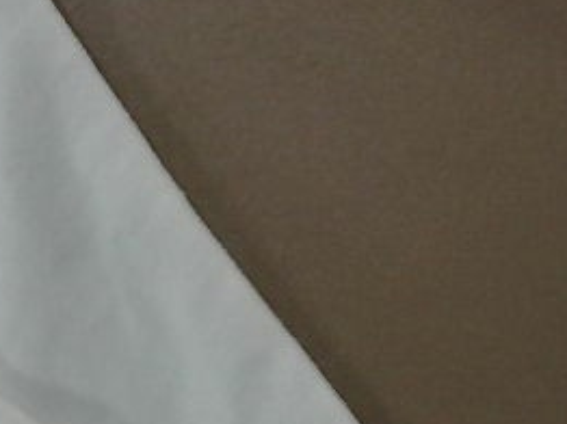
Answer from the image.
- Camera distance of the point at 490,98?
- 15.9 centimeters
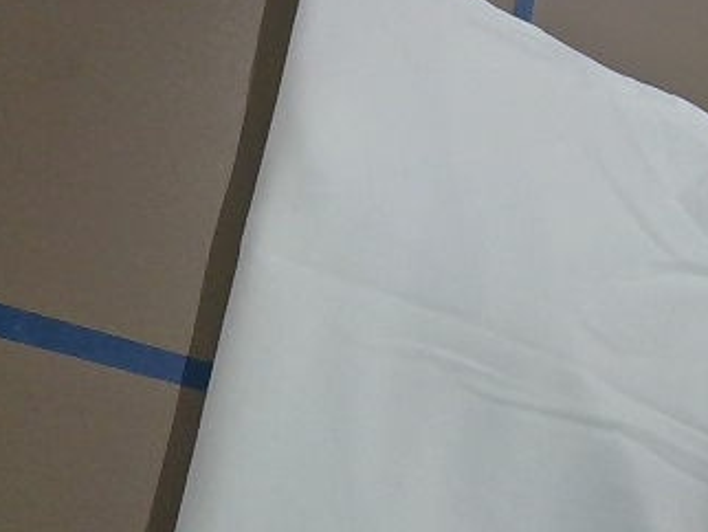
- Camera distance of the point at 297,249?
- 37.3 centimeters
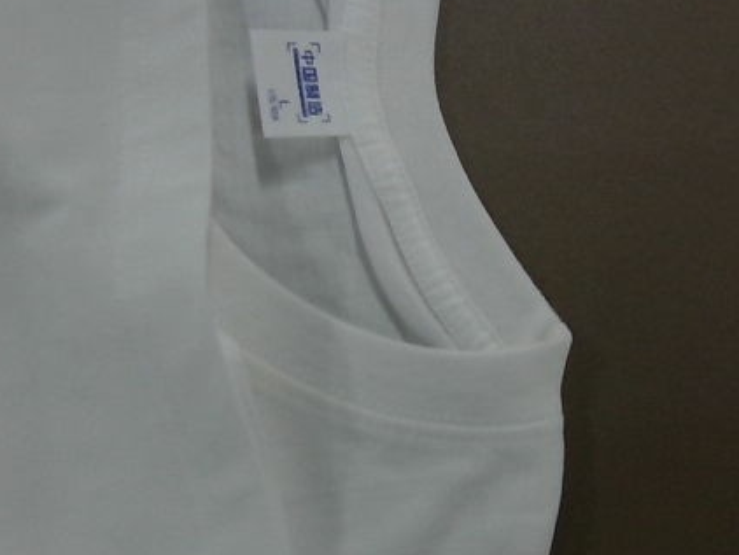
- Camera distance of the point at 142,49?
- 22.4 centimeters
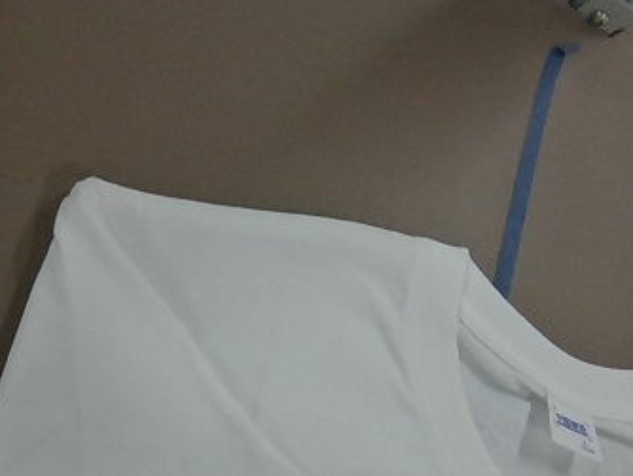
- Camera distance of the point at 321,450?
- 33.7 centimeters
